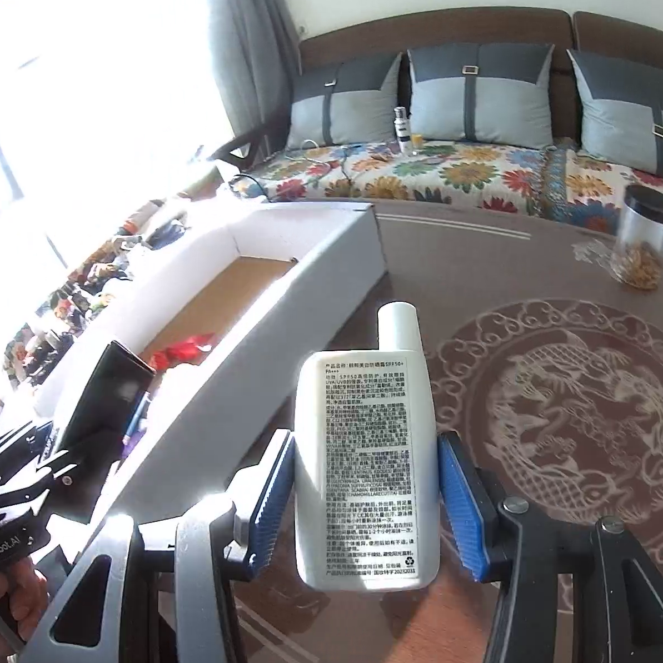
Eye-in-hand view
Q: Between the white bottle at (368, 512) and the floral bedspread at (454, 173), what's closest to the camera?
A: The white bottle.
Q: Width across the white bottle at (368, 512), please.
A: Best guess: 1.9 inches.
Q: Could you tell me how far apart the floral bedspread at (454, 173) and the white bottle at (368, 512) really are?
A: The distance is about 37.0 inches.
